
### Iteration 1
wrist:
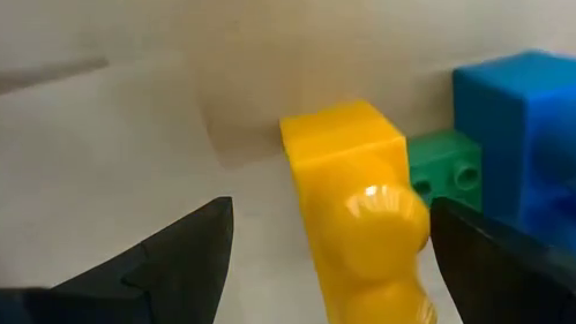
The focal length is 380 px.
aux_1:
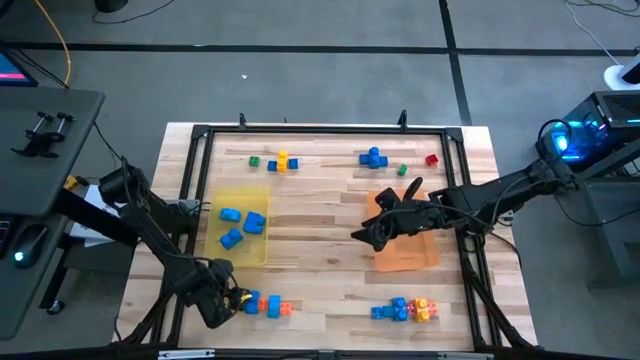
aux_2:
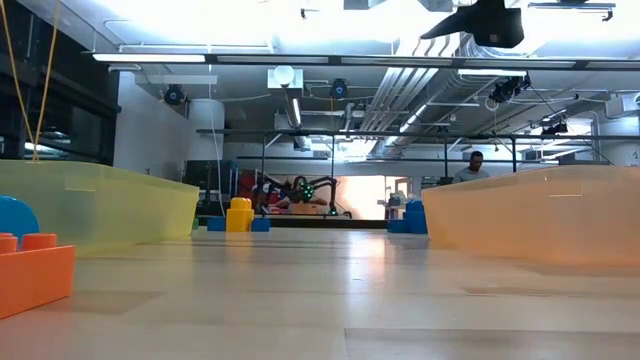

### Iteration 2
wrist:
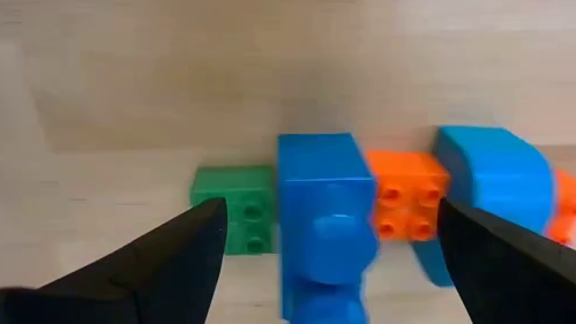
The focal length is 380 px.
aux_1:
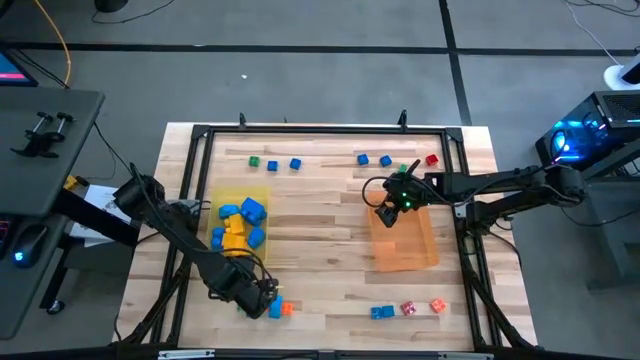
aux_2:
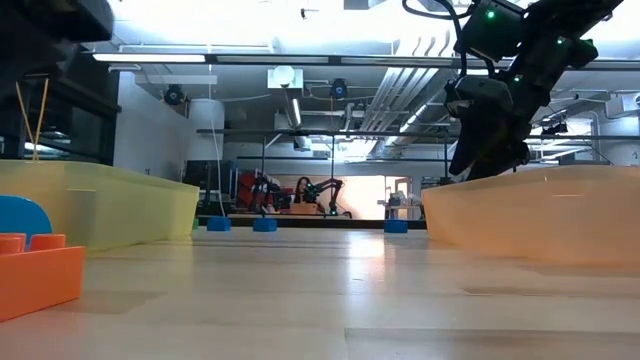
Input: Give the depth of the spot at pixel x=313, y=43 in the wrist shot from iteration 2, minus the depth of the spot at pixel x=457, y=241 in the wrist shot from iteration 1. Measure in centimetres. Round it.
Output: 5
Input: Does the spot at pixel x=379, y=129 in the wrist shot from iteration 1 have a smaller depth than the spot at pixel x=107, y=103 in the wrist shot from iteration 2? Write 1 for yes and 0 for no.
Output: 1
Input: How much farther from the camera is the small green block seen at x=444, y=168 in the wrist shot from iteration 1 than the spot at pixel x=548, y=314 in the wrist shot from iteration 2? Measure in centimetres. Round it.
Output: 6
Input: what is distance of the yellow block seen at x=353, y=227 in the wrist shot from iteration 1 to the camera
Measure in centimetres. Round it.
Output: 9
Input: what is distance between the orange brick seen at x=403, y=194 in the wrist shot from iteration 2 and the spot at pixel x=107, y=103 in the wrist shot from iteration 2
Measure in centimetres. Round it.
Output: 12
